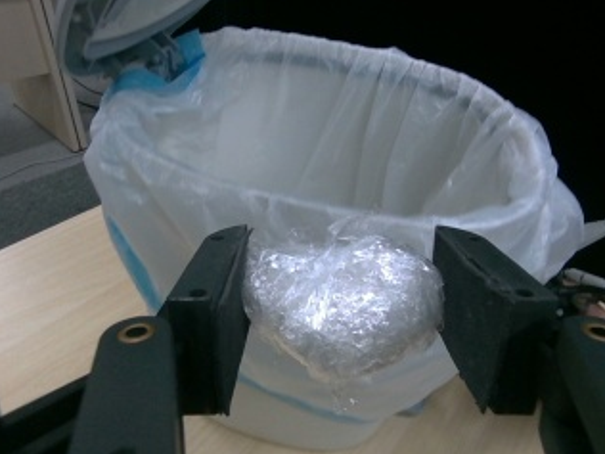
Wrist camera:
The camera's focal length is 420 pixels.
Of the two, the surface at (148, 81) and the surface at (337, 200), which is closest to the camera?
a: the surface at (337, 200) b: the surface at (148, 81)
b
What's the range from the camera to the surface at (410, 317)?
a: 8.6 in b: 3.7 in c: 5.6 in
b
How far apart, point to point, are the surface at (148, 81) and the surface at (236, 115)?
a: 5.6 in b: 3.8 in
b
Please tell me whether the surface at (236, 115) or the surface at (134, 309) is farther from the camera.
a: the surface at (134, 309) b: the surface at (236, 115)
a
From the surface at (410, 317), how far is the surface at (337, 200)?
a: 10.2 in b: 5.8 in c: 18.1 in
a
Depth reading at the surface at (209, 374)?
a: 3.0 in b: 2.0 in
a
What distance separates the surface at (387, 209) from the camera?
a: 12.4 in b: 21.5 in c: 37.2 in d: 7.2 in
a
